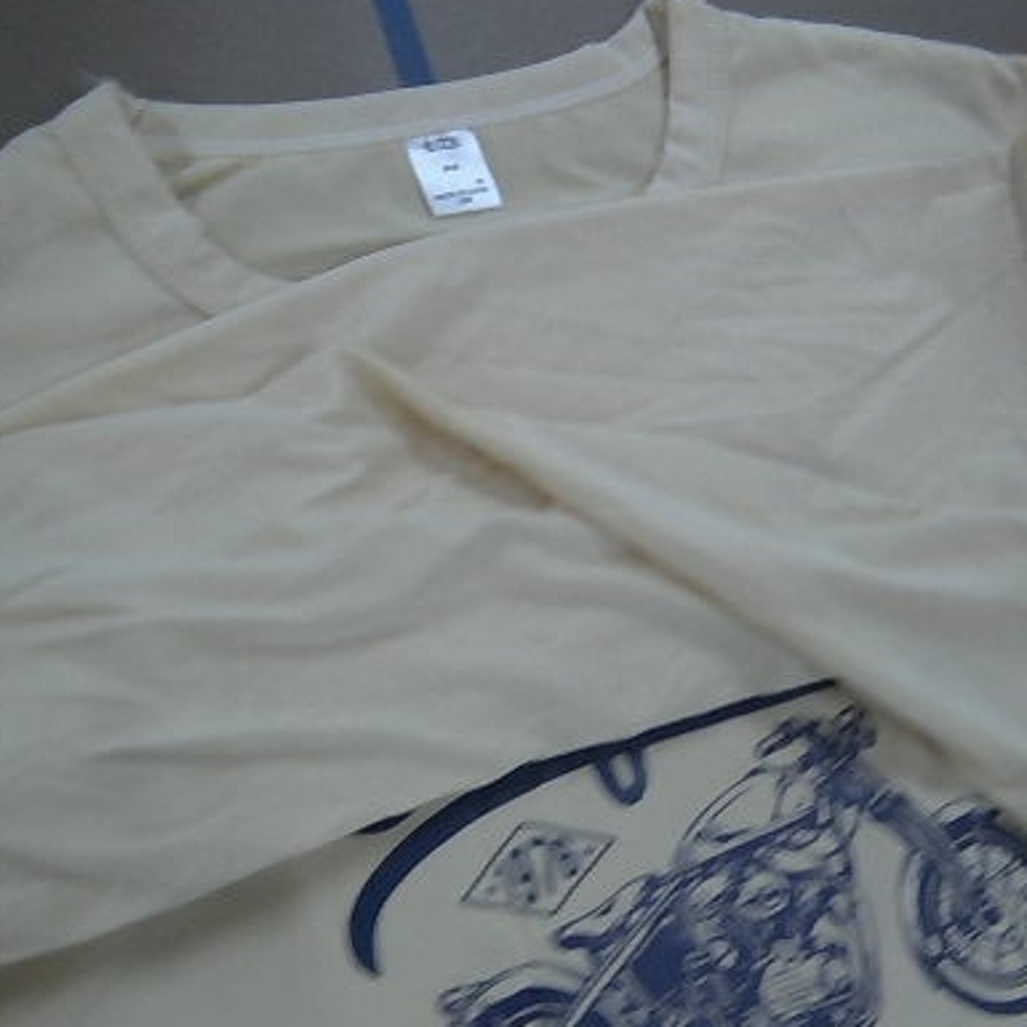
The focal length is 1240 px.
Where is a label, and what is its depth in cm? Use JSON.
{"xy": [452, 166], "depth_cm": 36.4}
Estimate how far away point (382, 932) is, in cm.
29.7
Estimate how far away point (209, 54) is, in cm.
35.9
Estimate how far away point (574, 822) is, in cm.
31.4
